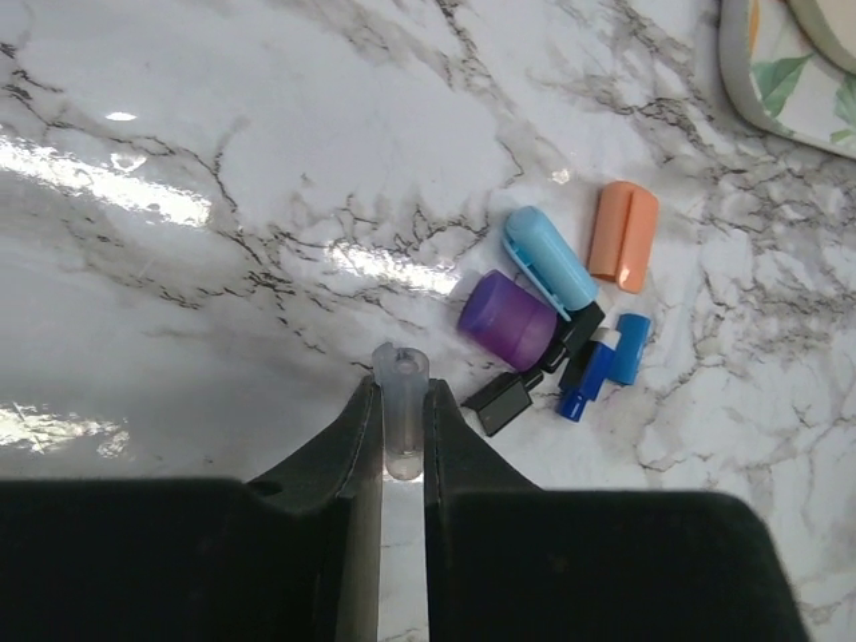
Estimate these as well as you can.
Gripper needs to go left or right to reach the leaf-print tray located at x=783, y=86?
Horizontally, the leaf-print tray is offset from the gripper to the right.
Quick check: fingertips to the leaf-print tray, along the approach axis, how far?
In the pointing direction, the distance still to close between the jaws and the leaf-print tray is 0.184 m.
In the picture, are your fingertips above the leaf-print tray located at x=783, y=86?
No.
